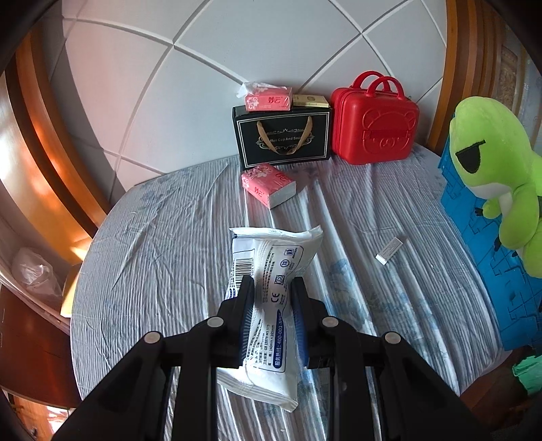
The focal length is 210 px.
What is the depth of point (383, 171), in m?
0.586
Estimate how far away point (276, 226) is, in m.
0.476
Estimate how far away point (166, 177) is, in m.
0.658
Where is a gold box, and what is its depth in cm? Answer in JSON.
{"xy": [310, 101], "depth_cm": 50.5}
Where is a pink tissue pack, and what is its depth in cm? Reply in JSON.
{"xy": [268, 185], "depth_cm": 49.0}
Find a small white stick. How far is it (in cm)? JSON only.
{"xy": [390, 249], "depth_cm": 39.7}
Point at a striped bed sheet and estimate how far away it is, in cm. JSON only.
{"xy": [163, 244], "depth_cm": 47.3}
